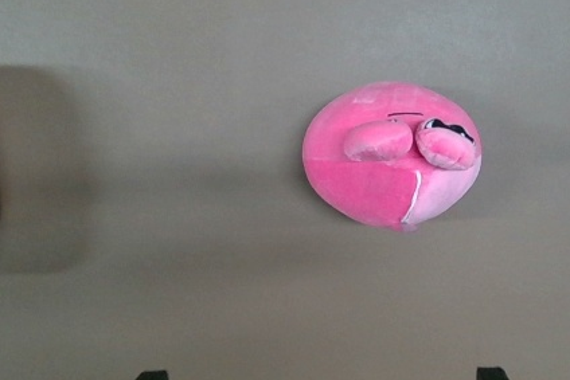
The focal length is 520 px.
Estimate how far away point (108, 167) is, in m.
0.63
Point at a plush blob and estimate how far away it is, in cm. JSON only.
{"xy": [391, 148], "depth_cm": 43.8}
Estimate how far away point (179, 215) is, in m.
0.65
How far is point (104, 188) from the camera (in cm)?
63.9
